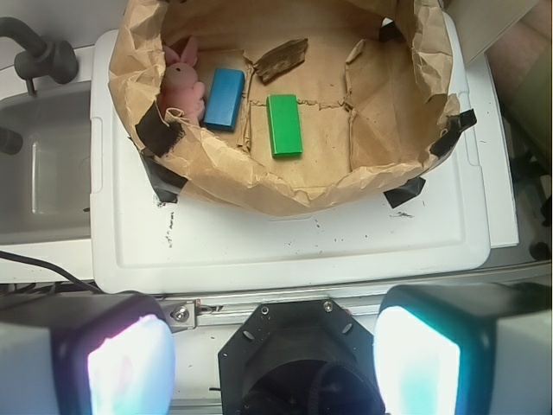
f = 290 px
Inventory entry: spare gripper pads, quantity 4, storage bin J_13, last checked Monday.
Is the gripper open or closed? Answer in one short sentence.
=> The gripper is open.
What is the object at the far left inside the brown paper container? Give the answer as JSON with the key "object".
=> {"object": "pink toy rabbit"}
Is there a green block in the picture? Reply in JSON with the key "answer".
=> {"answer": "yes"}
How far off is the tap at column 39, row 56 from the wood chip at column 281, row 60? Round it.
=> The wood chip at column 281, row 60 and the tap at column 39, row 56 sit about 26 cm from each other.
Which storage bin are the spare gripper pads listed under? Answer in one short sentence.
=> The spare gripper pads are listed under storage bin J_13.
